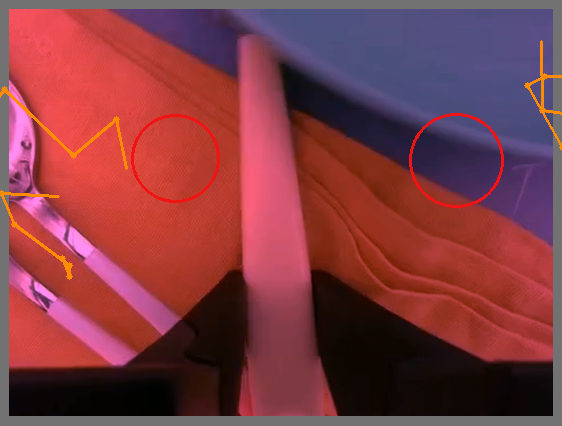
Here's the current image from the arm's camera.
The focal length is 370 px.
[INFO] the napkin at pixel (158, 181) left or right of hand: Left.
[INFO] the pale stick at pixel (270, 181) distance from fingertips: 0.031 m.
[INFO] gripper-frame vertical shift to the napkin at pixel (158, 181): Up by 0.030 m.
